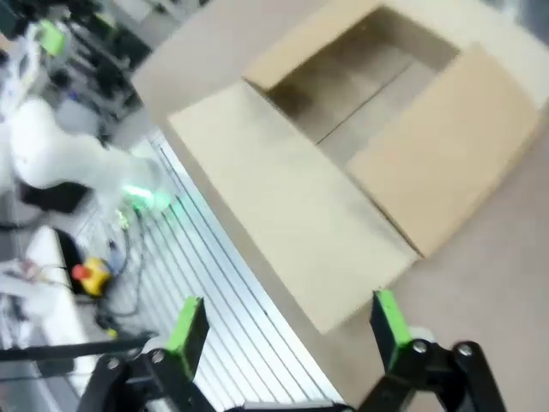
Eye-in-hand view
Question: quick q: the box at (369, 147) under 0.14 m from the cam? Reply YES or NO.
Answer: NO

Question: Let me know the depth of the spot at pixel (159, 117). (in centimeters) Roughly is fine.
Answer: Around 63 cm.

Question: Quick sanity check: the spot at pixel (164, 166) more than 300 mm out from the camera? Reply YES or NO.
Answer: YES

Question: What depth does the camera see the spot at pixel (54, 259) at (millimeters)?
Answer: Close to 729 mm.

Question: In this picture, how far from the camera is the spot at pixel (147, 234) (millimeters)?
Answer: 747 mm.

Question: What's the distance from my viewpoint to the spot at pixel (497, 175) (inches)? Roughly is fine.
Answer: Around 11 in.

